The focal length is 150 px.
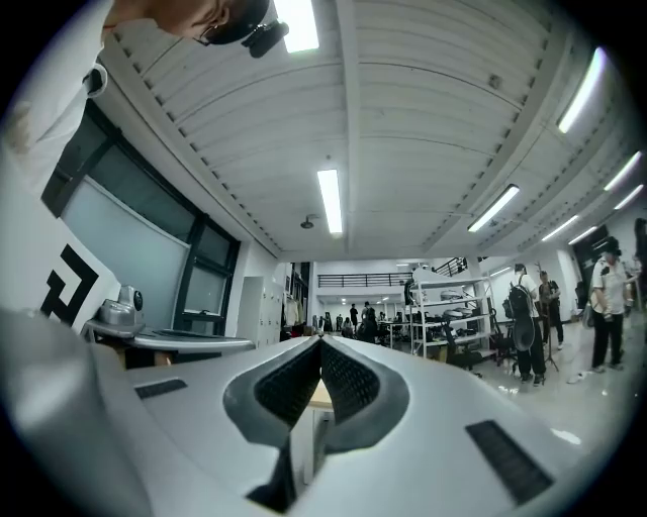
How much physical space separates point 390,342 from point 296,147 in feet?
14.96

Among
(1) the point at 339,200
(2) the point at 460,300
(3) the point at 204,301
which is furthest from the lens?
(2) the point at 460,300

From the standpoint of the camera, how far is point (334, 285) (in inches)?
220.80

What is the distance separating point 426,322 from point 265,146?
12.403 ft

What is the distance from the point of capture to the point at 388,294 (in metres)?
5.25

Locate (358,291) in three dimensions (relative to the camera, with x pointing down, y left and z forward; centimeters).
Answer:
(106.7, -129.6, 540.1)

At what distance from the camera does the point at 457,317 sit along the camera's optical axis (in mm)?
2377

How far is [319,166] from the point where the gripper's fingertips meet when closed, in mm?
1909

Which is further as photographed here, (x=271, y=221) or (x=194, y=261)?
(x=271, y=221)

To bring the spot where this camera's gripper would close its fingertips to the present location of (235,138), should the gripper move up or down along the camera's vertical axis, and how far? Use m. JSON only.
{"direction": "up", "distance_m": 1.351}

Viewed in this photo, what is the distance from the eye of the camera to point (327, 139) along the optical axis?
130.7 centimetres

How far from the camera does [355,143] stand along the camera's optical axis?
46.34 inches

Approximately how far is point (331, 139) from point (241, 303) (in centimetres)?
259.2

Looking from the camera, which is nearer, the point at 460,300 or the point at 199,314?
the point at 199,314

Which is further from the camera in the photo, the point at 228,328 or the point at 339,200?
the point at 228,328

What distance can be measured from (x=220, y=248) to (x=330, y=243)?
7.318 ft

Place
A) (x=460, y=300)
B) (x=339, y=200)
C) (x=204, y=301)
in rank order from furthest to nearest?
(x=460, y=300) → (x=204, y=301) → (x=339, y=200)

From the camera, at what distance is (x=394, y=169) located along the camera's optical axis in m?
1.57

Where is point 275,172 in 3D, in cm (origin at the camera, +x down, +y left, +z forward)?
(-110.6, 57.8, 168.6)

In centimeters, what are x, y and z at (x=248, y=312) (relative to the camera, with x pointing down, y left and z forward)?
(80.8, 118.2, 223.9)

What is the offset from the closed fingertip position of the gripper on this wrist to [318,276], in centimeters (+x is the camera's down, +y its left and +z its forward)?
(50.5, 13.0, 581.0)

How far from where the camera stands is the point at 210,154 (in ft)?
4.43

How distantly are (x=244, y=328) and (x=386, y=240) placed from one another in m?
3.23

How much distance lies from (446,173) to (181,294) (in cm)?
369.3

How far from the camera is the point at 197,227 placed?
6.108 feet

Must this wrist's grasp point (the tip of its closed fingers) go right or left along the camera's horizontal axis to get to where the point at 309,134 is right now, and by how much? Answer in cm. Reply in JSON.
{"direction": "left", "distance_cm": 11.7}

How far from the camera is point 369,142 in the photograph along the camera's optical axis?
130.7 centimetres
